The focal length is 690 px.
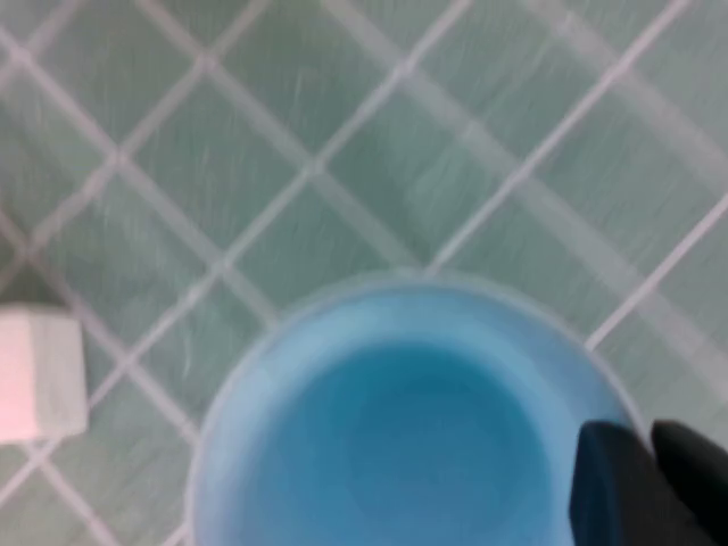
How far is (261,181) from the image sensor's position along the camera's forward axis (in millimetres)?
274

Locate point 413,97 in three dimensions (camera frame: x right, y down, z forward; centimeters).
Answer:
(2.3, -7.3, 27.1)

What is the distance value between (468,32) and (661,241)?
10.9 centimetres

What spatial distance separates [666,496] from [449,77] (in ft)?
0.698

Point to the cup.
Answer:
[410,456]

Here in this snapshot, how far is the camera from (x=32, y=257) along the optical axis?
27.4 centimetres

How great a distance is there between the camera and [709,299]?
0.254 m

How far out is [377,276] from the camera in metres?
0.266

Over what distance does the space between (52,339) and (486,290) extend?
15.8 centimetres

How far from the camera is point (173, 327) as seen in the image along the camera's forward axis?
10.56 inches

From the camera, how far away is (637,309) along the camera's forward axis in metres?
0.257

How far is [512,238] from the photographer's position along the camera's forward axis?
0.863ft

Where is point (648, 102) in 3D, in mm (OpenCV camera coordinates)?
(111, -69, 263)

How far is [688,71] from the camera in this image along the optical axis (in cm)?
26.3

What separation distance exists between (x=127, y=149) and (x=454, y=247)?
0.137 meters
